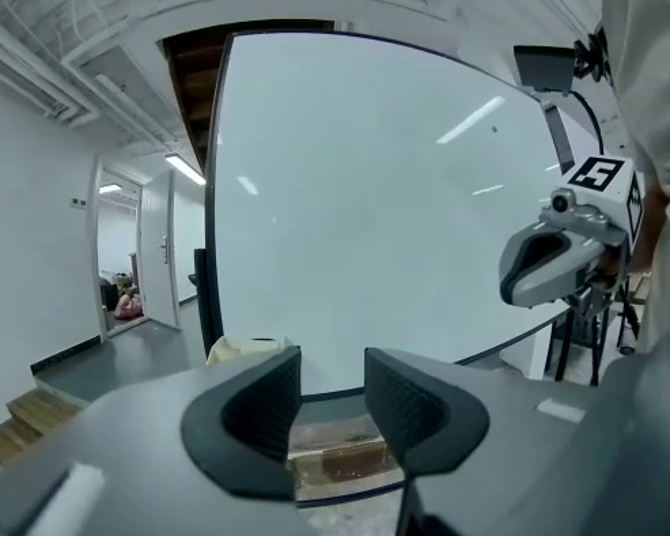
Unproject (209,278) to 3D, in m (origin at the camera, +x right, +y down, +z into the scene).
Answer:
(-0.226, 0.021, 0.337)

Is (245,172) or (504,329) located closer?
(245,172)

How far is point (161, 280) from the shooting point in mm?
2155

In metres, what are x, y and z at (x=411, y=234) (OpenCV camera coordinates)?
(0.156, -0.067, 0.402)

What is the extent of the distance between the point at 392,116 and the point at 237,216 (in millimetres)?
396

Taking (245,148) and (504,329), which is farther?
(504,329)

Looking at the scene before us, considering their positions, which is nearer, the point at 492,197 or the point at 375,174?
the point at 375,174

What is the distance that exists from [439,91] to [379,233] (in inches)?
17.27

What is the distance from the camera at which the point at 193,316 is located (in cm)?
251.7

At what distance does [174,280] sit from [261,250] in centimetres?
255.4

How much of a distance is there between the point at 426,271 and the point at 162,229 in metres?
2.905

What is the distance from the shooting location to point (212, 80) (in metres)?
1.078

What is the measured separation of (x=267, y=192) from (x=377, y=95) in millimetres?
337

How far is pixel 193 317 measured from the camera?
8.120ft

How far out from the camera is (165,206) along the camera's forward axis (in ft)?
6.662

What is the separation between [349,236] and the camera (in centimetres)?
38.0

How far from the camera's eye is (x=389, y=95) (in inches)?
14.80

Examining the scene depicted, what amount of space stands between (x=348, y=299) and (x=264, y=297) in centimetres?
15.6

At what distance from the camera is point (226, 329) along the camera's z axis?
13.84 inches

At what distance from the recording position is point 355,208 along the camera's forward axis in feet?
1.243

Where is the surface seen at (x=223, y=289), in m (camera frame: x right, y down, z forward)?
(-0.203, 0.041, 0.347)
